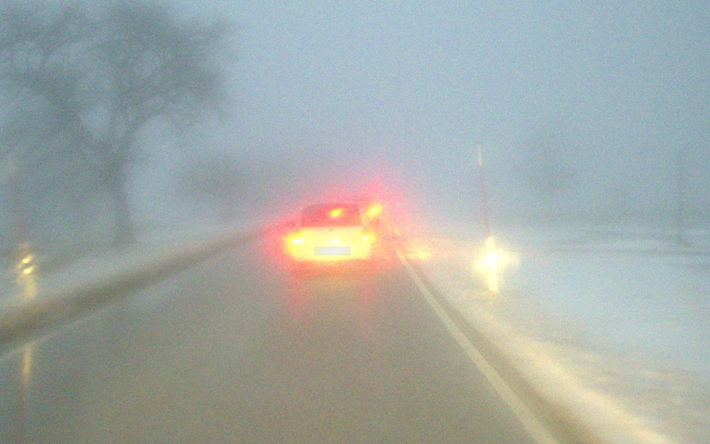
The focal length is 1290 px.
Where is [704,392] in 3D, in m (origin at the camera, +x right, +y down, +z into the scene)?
(2.76, 1.34, 10.18)

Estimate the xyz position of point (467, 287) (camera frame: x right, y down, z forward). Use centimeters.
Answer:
(182, 105, 2078)

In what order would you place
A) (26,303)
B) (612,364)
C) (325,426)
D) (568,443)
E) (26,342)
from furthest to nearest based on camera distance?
(26,303) > (26,342) > (612,364) > (325,426) > (568,443)

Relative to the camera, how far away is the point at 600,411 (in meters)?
9.44

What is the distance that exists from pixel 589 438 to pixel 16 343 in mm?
7534

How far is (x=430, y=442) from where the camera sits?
8166 millimetres

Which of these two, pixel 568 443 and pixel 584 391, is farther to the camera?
pixel 584 391

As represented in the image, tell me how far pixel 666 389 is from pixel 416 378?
6.72 ft

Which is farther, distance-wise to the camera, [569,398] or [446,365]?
[446,365]

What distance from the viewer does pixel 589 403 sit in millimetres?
9748

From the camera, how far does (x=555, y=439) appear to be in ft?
27.5

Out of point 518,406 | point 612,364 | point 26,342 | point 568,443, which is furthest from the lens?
point 26,342

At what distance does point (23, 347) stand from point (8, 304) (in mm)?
4560

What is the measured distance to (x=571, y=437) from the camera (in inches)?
329

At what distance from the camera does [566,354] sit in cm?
1225

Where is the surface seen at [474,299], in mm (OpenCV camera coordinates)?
(1753, 1126, 18952)

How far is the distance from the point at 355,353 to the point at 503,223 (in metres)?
6.62

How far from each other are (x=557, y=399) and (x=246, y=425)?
8.33 feet

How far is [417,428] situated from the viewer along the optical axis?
28.2 feet

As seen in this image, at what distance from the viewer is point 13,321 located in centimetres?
1533

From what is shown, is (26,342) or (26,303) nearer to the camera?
(26,342)

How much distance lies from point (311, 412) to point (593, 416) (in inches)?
79.2

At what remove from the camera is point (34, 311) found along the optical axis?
1660 cm
